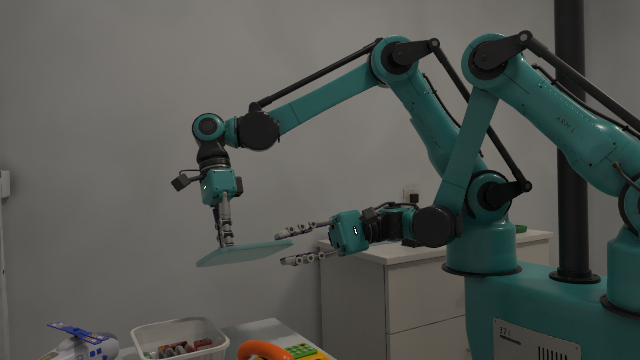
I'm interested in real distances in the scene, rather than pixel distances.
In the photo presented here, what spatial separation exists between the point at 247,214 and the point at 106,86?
59.9 cm

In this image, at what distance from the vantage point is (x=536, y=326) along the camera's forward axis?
814 mm

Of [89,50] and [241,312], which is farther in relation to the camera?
[241,312]

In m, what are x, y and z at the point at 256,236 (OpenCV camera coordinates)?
(-0.224, 0.199, 1.584)

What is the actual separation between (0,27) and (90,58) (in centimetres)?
22.4

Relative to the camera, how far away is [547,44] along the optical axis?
2.394 m

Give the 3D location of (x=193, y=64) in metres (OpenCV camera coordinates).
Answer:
(-0.414, -0.378, 1.471)

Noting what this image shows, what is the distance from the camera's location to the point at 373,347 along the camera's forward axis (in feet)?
4.631

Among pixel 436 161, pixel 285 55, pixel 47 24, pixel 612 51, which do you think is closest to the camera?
pixel 436 161

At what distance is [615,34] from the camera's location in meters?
2.404

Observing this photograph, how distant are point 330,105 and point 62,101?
824mm

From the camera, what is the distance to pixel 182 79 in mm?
1454

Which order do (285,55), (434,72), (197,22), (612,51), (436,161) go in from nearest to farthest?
1. (436,161)
2. (197,22)
3. (285,55)
4. (434,72)
5. (612,51)

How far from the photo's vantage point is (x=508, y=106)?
224.2 centimetres

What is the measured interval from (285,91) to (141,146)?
61.7 cm

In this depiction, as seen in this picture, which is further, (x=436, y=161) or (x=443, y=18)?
(x=443, y=18)

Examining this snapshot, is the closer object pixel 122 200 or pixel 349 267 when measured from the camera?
pixel 122 200

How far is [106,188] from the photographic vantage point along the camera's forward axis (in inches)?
53.00

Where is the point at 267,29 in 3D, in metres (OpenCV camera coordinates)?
(-0.187, -0.536, 1.599)

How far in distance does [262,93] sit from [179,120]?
30.9 centimetres

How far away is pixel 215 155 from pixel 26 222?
0.721 m

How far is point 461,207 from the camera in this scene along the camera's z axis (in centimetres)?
89.9

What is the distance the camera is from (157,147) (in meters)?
1.417
